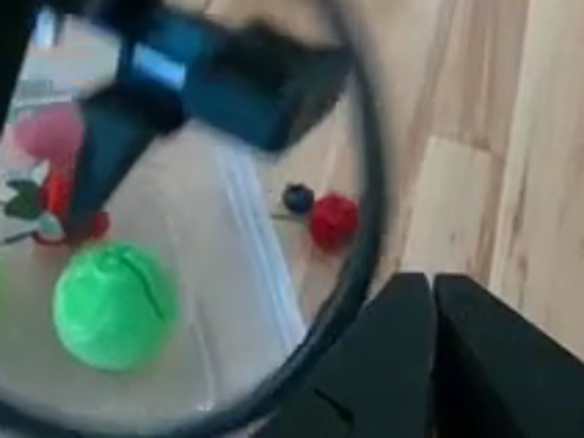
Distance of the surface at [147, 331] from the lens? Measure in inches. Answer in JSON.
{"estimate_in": 14.6}
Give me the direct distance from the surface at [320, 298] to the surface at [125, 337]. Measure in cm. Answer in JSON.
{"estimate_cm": 9.8}
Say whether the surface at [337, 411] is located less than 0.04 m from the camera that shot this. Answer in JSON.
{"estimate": false}
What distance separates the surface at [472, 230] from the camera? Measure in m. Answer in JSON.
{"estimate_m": 0.455}
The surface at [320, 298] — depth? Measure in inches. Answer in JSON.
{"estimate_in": 16.6}
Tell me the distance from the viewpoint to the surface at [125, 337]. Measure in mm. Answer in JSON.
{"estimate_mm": 366}
